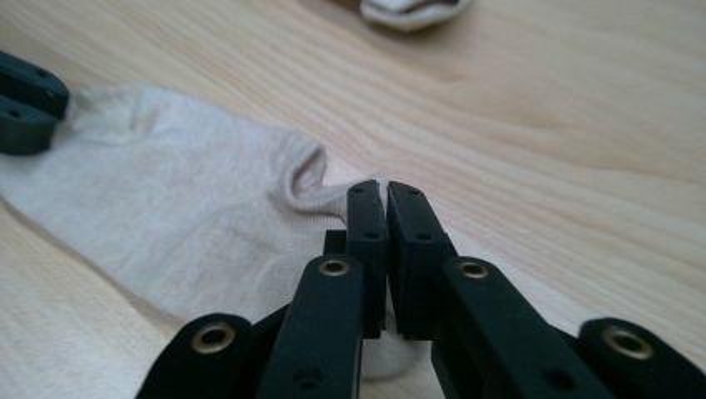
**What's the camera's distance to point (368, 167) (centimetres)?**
15 centimetres

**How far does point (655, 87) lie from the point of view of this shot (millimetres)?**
190 millimetres

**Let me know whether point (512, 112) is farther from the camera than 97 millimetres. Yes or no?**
yes

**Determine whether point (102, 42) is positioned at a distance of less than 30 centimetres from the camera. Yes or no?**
yes

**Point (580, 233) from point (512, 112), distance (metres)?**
0.07 metres

